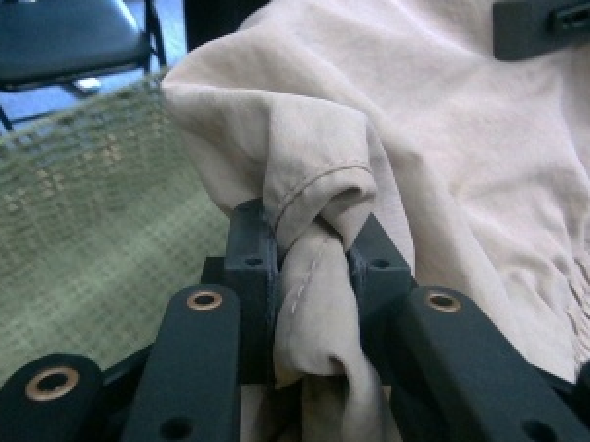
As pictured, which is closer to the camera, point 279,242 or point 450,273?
point 279,242

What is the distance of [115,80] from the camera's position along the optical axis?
1570 mm

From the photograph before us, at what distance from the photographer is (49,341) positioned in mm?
294

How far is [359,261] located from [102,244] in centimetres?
32.9

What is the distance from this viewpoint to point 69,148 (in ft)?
1.010

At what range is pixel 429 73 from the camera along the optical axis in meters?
0.188

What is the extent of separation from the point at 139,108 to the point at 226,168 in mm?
267

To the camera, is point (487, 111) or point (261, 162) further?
point (487, 111)

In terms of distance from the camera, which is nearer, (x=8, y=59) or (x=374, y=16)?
(x=374, y=16)

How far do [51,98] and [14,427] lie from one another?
174.1cm

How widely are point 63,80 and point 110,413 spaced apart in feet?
3.394

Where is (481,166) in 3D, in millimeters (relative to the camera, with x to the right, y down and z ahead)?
(77, -23, 183)

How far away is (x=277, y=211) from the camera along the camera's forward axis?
0.090 m

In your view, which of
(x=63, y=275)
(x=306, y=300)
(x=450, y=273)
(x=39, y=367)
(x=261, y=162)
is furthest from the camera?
(x=63, y=275)

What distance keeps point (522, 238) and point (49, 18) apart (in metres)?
1.204

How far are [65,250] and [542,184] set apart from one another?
343mm

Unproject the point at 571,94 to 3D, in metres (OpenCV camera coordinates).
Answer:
(0.129, -0.059, 0.208)

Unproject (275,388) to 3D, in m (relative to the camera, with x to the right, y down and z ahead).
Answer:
(-0.004, 0.034, 0.086)

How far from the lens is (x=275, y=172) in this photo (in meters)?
0.091

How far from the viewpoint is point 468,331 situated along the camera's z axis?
0.221 feet

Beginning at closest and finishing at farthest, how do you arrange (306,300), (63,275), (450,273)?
(306,300)
(450,273)
(63,275)

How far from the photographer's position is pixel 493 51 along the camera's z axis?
192mm

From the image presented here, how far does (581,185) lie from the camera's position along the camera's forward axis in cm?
18.6
